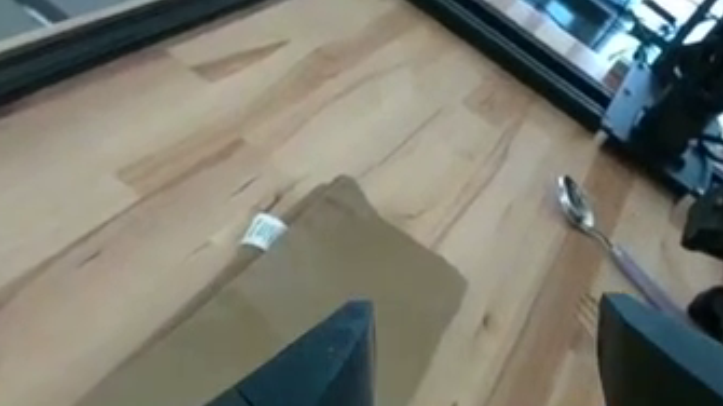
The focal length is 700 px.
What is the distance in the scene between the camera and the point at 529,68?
0.699 metres

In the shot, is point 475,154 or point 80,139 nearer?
point 80,139

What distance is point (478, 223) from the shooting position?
1.695ft

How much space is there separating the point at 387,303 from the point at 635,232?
0.297 metres

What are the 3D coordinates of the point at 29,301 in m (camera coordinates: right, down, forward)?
(-0.154, 0.046, 0.338)

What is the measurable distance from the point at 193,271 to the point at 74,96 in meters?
0.142

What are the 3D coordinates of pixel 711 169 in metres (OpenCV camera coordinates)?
(0.357, -0.034, 0.685)

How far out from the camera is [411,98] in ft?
1.957

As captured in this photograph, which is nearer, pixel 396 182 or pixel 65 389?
pixel 65 389

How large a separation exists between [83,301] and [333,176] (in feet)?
0.627

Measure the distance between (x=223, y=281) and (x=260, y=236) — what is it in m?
0.036

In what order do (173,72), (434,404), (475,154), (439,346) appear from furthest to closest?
(475,154), (173,72), (439,346), (434,404)

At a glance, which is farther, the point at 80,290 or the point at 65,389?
the point at 80,290

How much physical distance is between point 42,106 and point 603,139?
50.7 cm

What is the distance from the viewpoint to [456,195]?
1.734 feet

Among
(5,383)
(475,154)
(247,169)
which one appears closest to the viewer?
(5,383)

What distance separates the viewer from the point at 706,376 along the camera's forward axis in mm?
73

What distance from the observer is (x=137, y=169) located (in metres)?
0.419

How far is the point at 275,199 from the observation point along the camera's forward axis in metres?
0.447

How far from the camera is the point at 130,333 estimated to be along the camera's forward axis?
13.66 inches

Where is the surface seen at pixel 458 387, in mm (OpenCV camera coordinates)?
(57, 108, 404)

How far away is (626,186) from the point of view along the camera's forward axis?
25.50 inches

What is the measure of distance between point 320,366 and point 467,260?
411 mm
